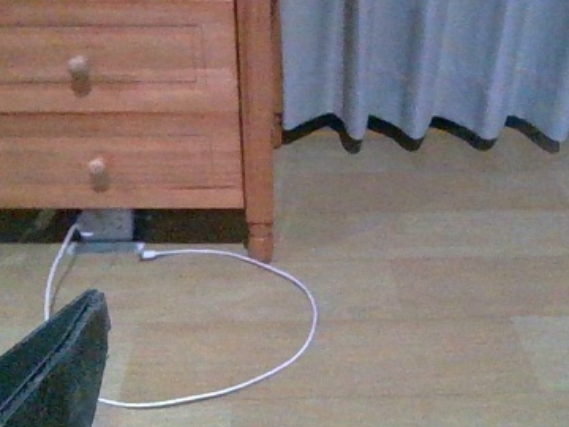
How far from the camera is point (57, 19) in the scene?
74.6 centimetres

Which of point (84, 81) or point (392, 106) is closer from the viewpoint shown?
point (84, 81)

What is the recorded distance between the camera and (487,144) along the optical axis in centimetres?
127.2

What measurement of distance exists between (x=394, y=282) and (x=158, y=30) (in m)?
0.490

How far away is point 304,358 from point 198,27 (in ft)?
1.426

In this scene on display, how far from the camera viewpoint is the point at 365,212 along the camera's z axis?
1.091 metres

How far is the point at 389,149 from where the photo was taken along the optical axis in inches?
50.00

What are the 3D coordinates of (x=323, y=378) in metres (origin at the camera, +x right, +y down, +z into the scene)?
(0.049, 0.204, 0.794)

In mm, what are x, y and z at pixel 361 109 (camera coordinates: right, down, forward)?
(143, -194, 1165)

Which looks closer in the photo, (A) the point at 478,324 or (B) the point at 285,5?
(A) the point at 478,324

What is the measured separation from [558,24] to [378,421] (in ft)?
2.557

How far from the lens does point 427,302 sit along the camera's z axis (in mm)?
902

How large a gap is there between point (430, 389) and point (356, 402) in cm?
9.3

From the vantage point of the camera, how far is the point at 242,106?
0.799 m

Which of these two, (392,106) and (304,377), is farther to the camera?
(392,106)

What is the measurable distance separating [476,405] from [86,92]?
61.4cm

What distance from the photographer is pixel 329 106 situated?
1.240 metres

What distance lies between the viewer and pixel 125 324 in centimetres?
88.0

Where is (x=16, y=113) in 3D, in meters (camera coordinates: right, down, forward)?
(-0.344, -0.130, 0.813)

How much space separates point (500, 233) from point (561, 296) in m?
0.161

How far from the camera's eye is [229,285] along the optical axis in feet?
3.097
